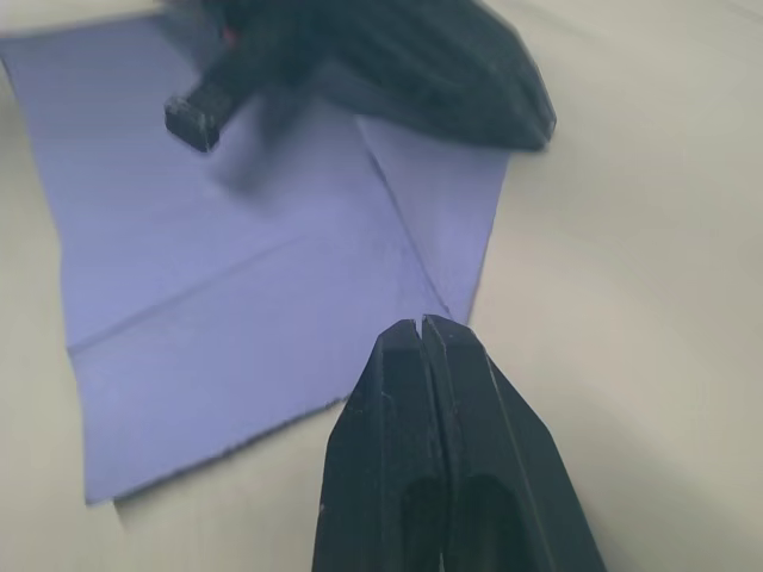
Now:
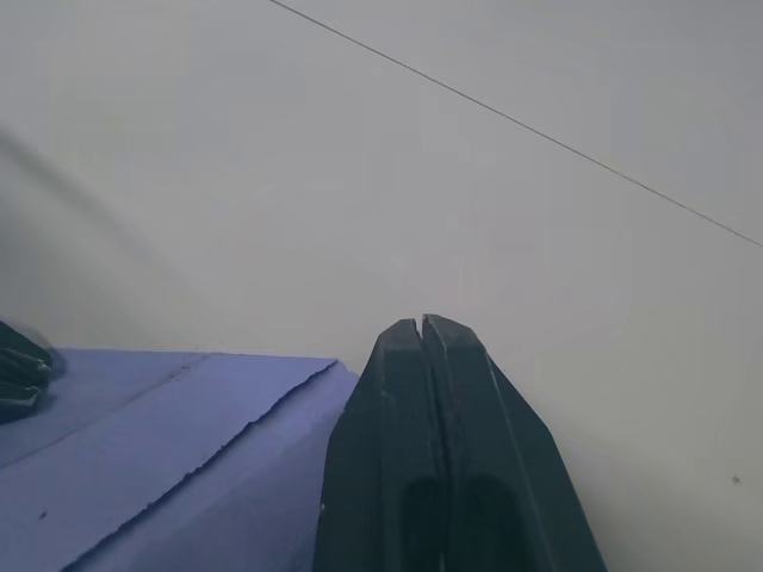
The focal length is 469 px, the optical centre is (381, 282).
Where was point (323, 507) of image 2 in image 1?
on the gripper
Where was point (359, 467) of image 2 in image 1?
on the gripper
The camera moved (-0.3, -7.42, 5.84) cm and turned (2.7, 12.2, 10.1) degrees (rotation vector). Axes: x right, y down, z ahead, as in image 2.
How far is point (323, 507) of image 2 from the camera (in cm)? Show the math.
Match in image 1: it moves with the camera, so can't triangulate
Estimated depth ≈ 5.9 cm
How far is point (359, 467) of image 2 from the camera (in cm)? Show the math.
Match in image 1: it moves with the camera, so can't triangulate
Estimated depth ≈ 6.1 cm
